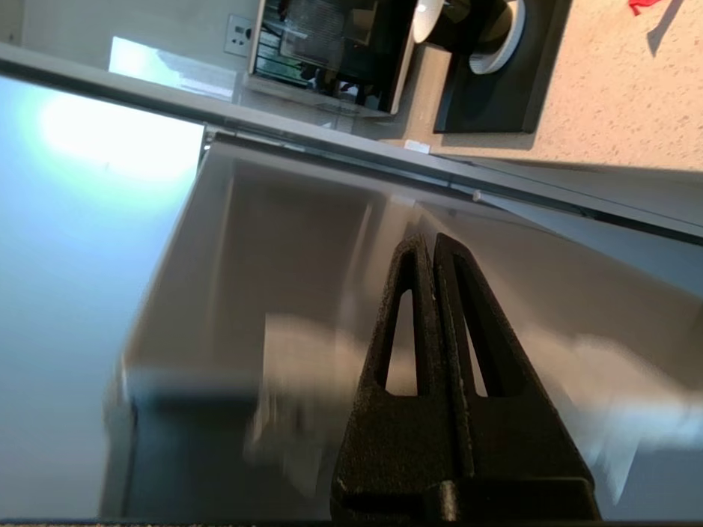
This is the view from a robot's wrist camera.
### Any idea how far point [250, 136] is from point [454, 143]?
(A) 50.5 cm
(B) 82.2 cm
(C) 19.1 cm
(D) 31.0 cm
D

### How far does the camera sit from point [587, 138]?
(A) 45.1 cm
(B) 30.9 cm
A

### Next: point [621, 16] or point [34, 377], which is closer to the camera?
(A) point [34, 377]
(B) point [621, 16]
B

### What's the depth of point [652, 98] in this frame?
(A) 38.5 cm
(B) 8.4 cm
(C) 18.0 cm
A

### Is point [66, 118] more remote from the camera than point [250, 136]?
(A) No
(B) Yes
A

